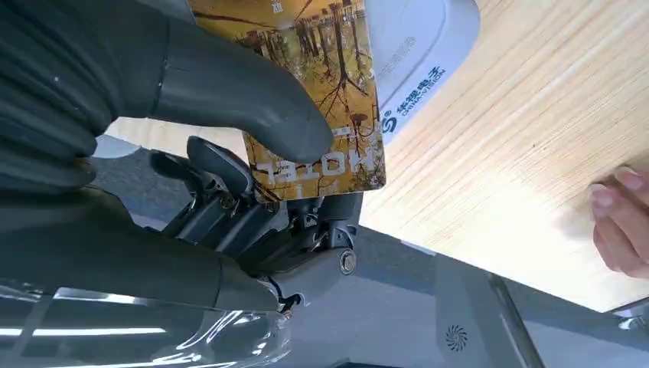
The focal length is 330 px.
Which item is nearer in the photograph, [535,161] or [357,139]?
[357,139]

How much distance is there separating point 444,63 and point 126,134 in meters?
0.142

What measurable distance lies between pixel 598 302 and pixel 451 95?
0.436 metres

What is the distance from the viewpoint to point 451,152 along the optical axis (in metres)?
0.178

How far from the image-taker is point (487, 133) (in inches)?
6.68

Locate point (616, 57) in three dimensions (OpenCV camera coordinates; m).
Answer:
(0.127, -0.057, 0.143)

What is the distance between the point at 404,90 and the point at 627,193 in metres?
0.188

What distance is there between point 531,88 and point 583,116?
0.044 m

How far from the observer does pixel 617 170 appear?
208 mm

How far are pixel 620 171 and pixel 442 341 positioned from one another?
1467 mm

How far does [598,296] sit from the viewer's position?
39.7cm

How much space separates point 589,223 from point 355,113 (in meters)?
0.258

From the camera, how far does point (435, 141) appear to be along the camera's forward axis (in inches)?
6.67

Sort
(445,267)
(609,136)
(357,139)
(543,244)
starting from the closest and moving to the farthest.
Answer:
(357,139) → (609,136) → (543,244) → (445,267)

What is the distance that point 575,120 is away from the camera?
0.560 feet

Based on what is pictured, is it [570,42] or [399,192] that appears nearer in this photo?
[570,42]

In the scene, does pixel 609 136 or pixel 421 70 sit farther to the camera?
pixel 609 136

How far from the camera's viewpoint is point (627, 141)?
18.9 centimetres

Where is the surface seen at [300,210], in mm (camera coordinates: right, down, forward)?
(-10, 10, 134)

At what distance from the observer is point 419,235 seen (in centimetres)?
24.2

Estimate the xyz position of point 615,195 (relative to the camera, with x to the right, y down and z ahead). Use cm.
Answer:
(19.1, 0.6, 21.5)

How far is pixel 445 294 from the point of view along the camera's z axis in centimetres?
147.1

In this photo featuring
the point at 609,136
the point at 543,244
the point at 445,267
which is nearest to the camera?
the point at 609,136
